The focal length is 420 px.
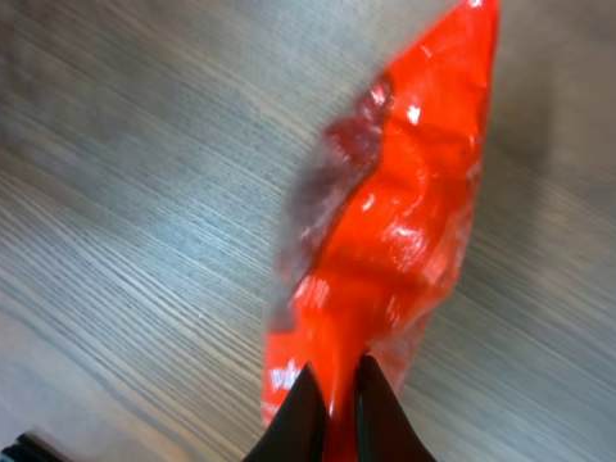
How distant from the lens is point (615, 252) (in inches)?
6.64

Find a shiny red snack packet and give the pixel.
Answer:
[397,244]

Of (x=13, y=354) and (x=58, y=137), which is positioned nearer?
(x=58, y=137)

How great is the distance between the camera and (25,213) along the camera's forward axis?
0.922 feet

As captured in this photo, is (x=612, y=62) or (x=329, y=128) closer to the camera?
(x=612, y=62)

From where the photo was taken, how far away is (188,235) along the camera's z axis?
0.24 m

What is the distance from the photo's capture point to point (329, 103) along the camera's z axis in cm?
19.0

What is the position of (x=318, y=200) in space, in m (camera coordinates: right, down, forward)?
(0.006, -0.015, 0.206)

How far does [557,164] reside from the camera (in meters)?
0.17

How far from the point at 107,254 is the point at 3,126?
95 mm

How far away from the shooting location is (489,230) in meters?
0.18

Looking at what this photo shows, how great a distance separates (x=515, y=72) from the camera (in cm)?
16.0

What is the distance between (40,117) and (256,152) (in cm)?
13.5

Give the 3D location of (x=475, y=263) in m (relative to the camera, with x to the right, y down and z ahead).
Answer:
(0.080, 0.016, 0.192)

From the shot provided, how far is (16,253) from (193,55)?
19.7 cm

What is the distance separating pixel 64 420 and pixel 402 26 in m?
0.38

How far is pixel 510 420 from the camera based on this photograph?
21.4cm

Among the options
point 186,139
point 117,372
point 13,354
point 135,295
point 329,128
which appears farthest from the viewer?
point 13,354
